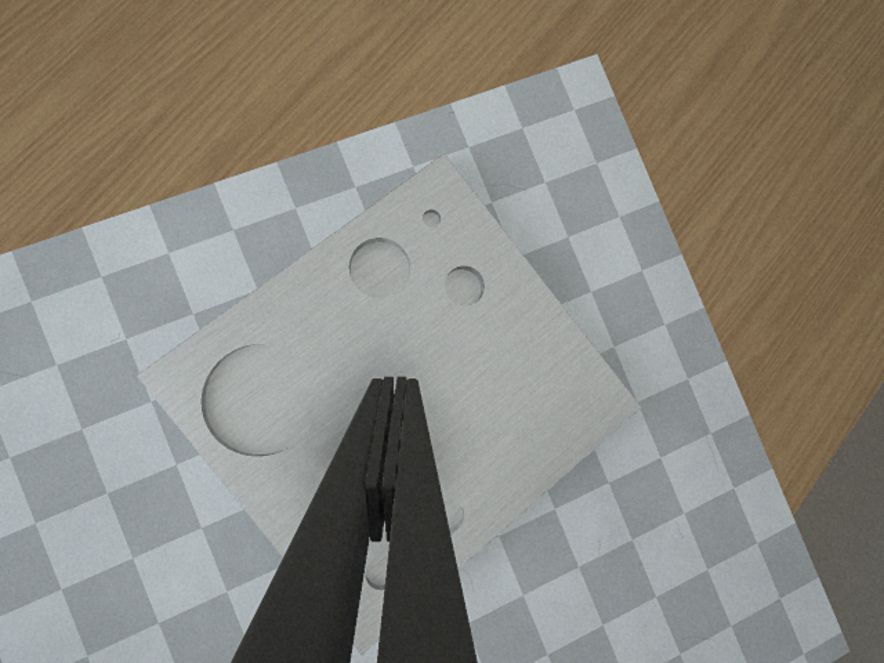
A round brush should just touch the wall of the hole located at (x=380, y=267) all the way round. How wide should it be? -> 0.026 meters.
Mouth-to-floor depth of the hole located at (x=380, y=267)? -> 0.007 meters.
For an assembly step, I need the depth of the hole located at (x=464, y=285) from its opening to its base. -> 0.008 meters.
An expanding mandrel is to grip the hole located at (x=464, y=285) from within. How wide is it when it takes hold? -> 0.017 meters.
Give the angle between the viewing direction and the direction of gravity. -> 8 degrees.
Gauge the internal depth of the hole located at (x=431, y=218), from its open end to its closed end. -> 0.004 meters.
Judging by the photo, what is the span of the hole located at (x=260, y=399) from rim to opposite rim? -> 0.045 meters.
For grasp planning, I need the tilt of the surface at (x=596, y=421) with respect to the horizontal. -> 0 degrees.
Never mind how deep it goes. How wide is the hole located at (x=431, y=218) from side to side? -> 0.008 meters.
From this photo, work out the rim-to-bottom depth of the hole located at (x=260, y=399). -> 0.004 meters.
